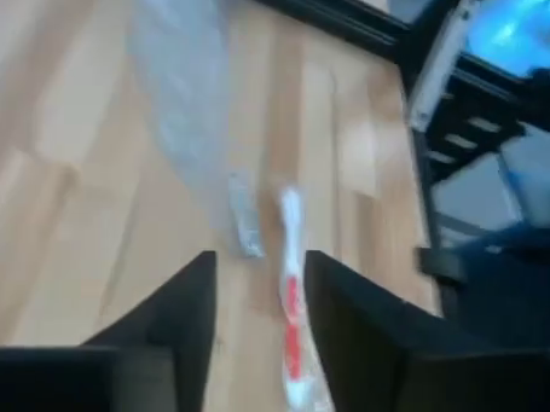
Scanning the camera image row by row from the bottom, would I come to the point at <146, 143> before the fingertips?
no
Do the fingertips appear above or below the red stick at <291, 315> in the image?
above
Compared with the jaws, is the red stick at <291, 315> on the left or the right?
right
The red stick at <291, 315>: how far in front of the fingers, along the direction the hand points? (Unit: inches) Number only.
5.7
